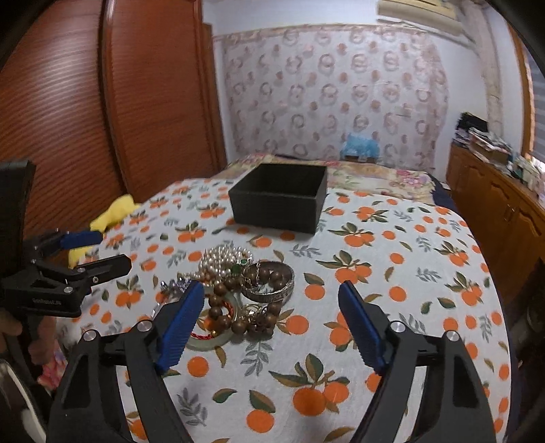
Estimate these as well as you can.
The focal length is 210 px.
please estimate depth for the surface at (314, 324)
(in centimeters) 18 cm.
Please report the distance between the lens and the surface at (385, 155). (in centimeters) 177 cm.
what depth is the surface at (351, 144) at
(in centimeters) 185 cm.
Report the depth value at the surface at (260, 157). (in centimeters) 149 cm.
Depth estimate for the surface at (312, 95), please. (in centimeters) 172 cm.
